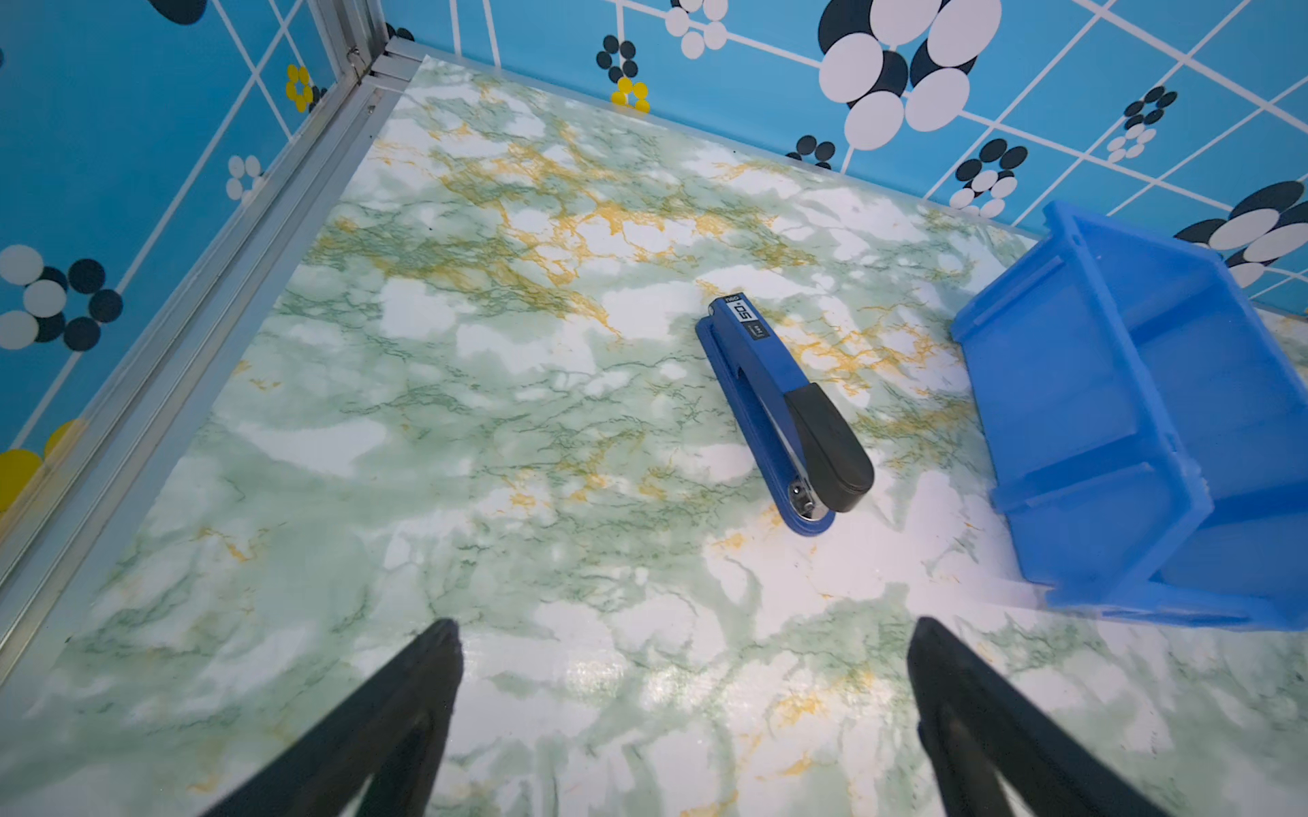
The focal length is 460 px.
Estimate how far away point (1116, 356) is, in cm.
26.1
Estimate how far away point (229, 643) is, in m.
0.192
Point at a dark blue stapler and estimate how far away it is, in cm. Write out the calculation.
Pixel: (811, 457)
Edge pixels: (729, 296), (837, 511)
Apparent span = sqrt((837 - 729)^2 + (511 - 296)^2) = 241 px
True span ≈ 13.9 cm
Depth = focal length * true span / apparent span = 460 * 13.9 / 241 = 26.5 cm
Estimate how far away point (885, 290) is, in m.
0.397
